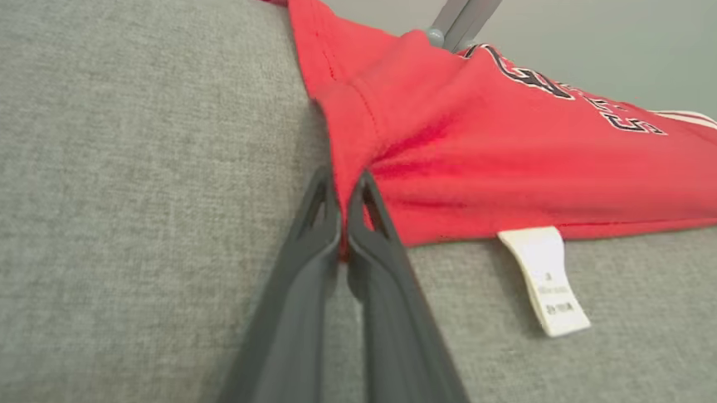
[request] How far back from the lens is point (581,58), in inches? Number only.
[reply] 24.3
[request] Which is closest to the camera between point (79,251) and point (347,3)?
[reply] point (79,251)
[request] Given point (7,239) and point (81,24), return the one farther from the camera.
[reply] point (81,24)
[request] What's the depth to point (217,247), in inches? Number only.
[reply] 2.9
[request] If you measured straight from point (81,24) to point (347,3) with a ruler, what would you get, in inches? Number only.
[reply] 16.8
